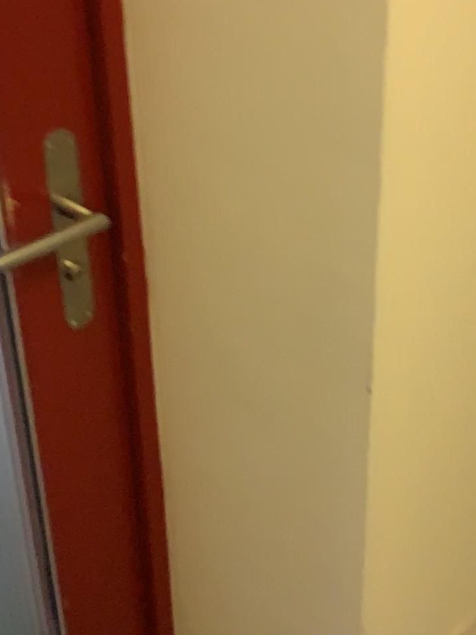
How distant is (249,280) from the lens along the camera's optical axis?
40.5 inches

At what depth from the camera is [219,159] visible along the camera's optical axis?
986mm

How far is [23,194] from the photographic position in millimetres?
1023

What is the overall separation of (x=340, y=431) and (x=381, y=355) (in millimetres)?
92

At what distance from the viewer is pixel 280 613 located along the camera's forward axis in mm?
1269

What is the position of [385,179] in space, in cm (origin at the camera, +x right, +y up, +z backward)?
(12, 11, -87)

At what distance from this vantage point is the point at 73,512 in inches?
51.2

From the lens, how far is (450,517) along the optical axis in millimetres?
1250

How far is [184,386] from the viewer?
3.94 feet

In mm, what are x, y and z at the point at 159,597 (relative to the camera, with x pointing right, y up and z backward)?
(-106, -375, -1462)

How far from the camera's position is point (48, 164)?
1050mm

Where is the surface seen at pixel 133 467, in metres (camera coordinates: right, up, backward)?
(-0.13, -0.18, -1.32)

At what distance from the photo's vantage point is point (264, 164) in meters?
0.94
